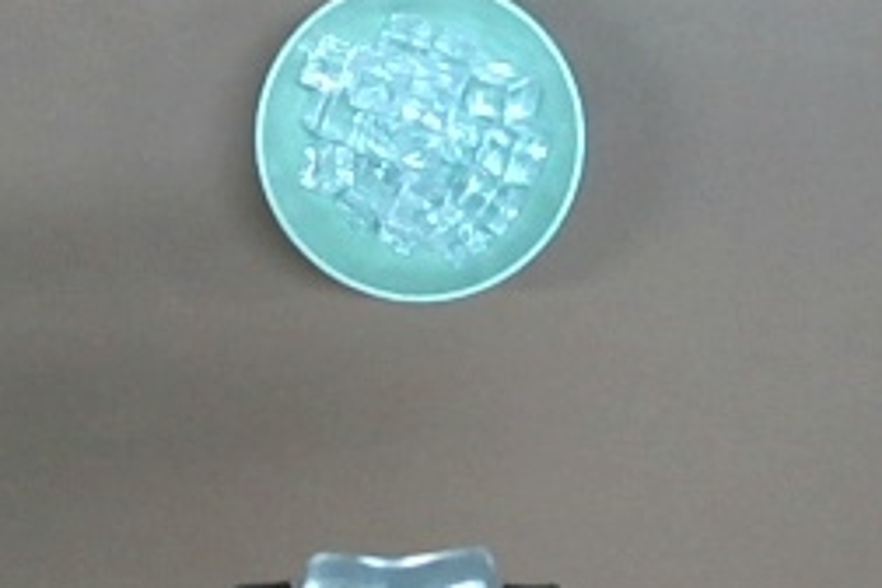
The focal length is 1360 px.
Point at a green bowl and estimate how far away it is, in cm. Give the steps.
Position in the image: (330, 239)
Edges: (257, 138), (582, 138)
Apparent size = 582 - 257 = 325 px
Actual size: about 13.5 cm
Distance = focal length * actual size / apparent size = 1360 * 13.5 / 325 = 56.5 cm
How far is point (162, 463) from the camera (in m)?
0.62
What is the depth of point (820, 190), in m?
0.61
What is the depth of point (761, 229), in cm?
61.0
